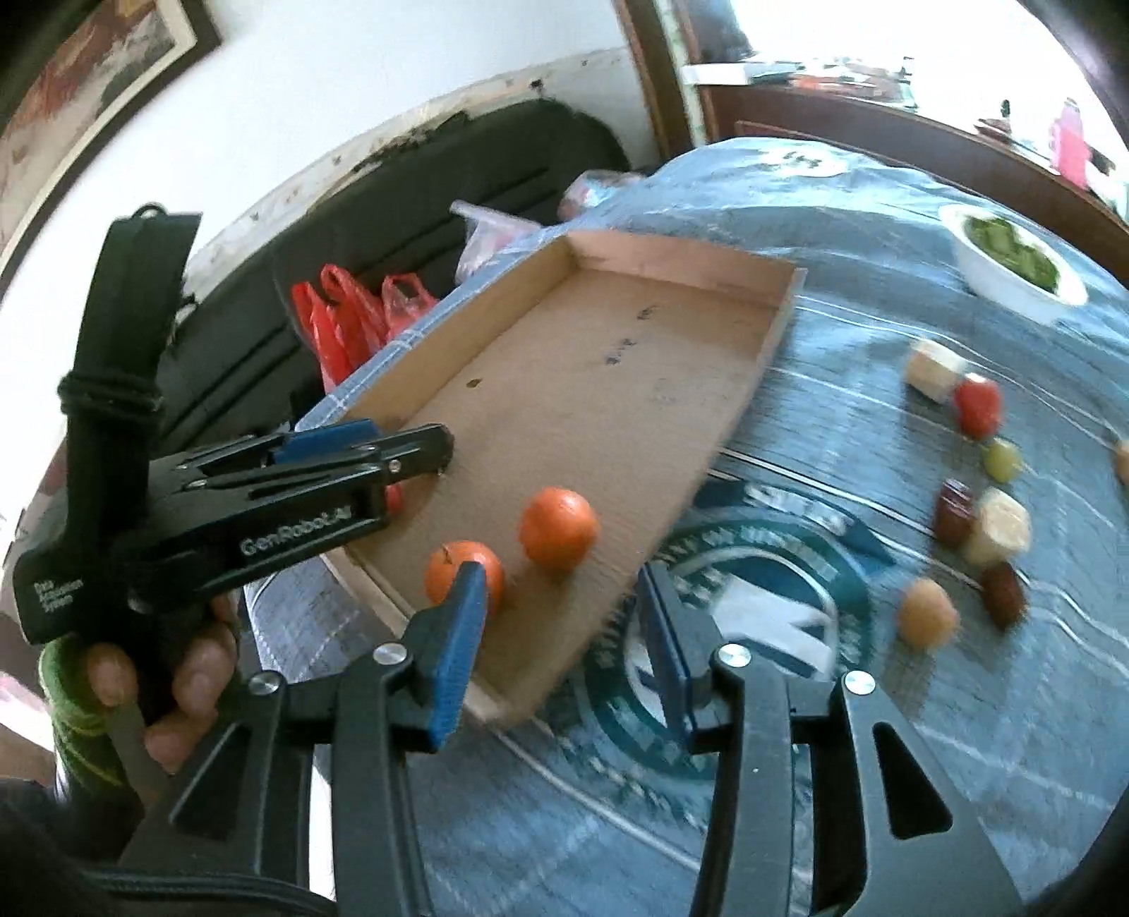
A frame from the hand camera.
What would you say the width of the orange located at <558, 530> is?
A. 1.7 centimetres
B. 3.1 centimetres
B
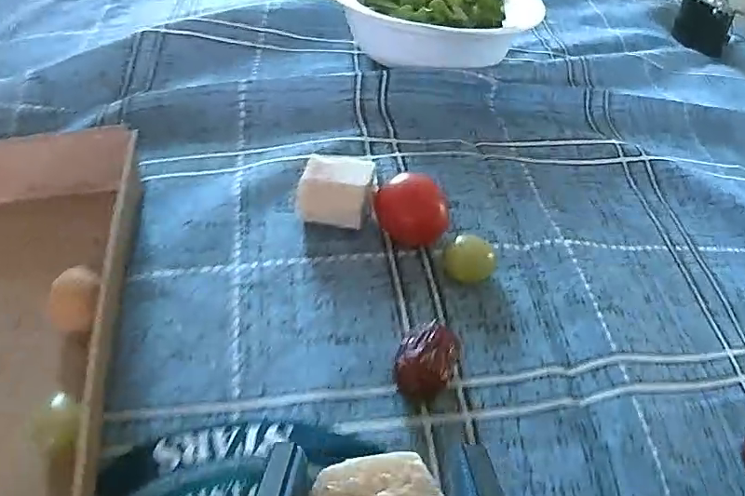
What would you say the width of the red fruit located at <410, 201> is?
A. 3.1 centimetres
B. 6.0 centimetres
A
